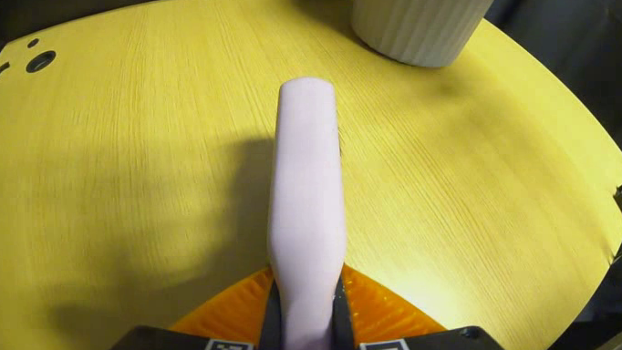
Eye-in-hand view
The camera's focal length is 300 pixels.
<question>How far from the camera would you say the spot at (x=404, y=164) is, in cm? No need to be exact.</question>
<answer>23</answer>
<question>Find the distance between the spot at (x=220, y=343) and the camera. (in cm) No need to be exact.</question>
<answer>7</answer>
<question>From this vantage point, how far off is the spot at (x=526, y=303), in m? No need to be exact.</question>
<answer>0.18</answer>
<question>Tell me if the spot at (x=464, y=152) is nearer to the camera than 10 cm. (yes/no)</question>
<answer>No.</answer>
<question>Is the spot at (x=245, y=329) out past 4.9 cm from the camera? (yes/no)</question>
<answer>Yes.</answer>
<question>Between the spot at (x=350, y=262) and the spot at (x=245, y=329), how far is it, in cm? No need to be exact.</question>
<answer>11</answer>
